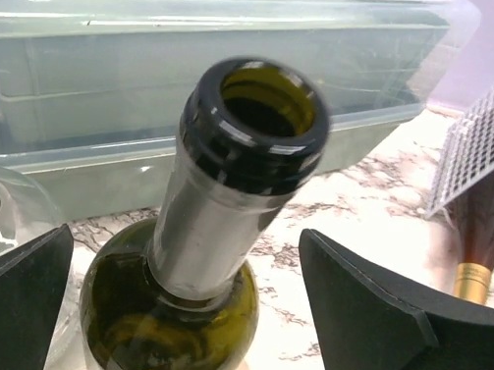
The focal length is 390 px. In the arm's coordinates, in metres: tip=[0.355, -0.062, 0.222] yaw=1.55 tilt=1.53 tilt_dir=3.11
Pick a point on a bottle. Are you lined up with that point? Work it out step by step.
Bottle: pixel (170, 297)
Spot straight below the gripper: (134, 364)
Error right in the image ≈ -0.005 m (as if seen from straight overhead; perspective puts the point's pixel right of the landing spot)
Error up in the image ≈ -0.027 m (as if seen from straight overhead; perspective puts the point's pixel above the landing spot)
Image right, in the arm's axes = (cos(yaw), sin(yaw)) = (cos(1.55), sin(1.55)) = (0.021, 1.000)
Image up, in the arm's axes = (-sin(yaw), cos(yaw)) = (-1.000, 0.021)
Move = error right × image right + error up × image up = -0.005 × (0.021, 1.000) + (-0.027) × (-1.000, 0.021) = (0.027, -0.006) m
New position = tip + move = (0.355, -0.062) + (0.027, -0.006) = (0.382, -0.068) m
Length of the move = √(0.027² + (-0.006)²) = 0.028 m
Lined up (within 0.02 m)? 0.028 ≥ 0.02, so no
